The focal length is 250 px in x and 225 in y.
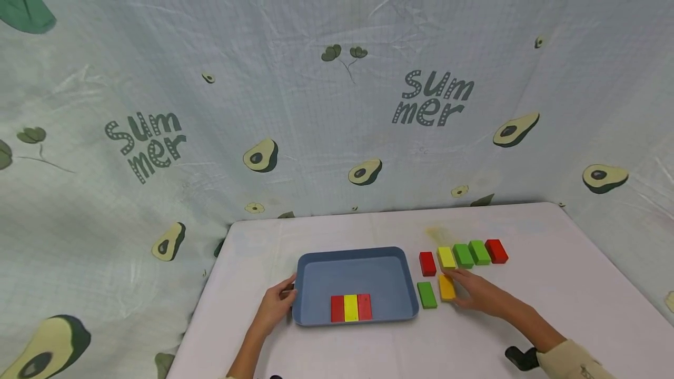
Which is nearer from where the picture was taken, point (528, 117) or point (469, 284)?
point (469, 284)

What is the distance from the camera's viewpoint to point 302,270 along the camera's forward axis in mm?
643

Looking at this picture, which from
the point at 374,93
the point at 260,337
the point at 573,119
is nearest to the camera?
the point at 260,337

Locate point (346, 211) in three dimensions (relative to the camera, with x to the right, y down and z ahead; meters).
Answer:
(0.020, 0.074, 0.793)

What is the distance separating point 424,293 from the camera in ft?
1.88

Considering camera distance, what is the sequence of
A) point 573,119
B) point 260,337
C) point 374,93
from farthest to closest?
point 573,119 → point 374,93 → point 260,337

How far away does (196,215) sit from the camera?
64.0cm

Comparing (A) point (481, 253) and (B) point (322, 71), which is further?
(A) point (481, 253)

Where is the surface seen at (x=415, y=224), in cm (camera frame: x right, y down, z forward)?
(22.2, 11.3, 73.6)

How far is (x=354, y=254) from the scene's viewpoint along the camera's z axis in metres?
0.67

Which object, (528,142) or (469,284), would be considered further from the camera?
(528,142)

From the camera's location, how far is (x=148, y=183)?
48.7 centimetres

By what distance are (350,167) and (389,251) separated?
269mm

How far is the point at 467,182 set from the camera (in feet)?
2.39

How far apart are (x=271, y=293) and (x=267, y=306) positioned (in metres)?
0.04

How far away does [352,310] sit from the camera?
0.55 meters

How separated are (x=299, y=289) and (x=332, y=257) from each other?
4.75 inches

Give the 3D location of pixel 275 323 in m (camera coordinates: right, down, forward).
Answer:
(-0.127, 0.291, 0.497)

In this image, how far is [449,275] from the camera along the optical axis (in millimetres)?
567

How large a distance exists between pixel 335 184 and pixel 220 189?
0.31 metres

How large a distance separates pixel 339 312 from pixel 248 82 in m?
0.56

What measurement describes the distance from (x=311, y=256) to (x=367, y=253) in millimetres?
149

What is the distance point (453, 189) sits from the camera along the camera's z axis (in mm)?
740
